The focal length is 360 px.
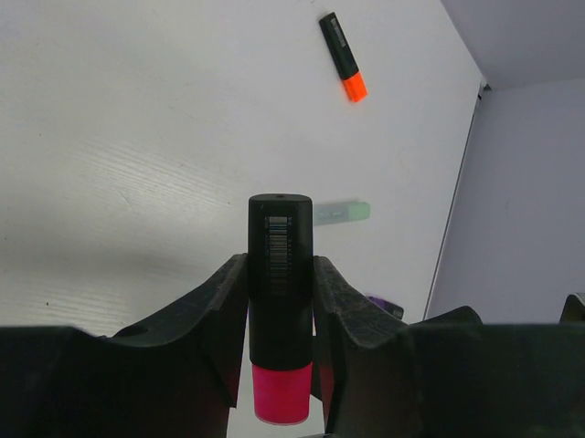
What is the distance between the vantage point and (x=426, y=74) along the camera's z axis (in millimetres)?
575

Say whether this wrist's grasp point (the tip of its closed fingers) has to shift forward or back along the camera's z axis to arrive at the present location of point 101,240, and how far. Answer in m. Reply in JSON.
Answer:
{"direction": "forward", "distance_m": 0.129}

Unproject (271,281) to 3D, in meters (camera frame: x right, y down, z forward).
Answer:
(-0.009, 0.022, 0.139)

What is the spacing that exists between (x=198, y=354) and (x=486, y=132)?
0.840 metres

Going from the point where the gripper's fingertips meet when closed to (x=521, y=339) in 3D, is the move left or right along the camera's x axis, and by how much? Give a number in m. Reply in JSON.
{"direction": "right", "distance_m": 0.027}

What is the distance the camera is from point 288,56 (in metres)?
0.382

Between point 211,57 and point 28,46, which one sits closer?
point 28,46

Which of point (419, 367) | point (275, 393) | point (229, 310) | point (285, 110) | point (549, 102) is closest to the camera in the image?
point (419, 367)

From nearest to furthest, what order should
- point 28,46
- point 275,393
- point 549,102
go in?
point 275,393 < point 28,46 < point 549,102

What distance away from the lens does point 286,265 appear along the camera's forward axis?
13.8 centimetres

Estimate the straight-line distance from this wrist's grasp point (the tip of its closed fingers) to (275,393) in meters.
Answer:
0.059

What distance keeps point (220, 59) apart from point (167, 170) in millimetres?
116

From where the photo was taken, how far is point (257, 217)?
13.5 cm

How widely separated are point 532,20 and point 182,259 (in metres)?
0.649

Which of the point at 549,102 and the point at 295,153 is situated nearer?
the point at 295,153

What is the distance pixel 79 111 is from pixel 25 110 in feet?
0.105

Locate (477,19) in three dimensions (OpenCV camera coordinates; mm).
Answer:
(307, -345, 596)

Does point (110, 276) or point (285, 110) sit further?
point (285, 110)

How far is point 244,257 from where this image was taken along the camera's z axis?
0.140 meters

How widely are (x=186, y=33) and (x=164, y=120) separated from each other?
79mm

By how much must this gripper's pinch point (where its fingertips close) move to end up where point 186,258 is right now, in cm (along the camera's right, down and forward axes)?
(-9.5, 1.6, 18.0)

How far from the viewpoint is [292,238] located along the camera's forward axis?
5.36 inches

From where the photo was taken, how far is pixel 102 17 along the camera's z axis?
0.858 ft

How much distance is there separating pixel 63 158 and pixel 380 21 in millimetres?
428

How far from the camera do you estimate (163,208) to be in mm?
309

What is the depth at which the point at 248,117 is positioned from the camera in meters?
0.357

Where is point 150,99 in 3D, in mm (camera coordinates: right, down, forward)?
(-119, -102, 291)
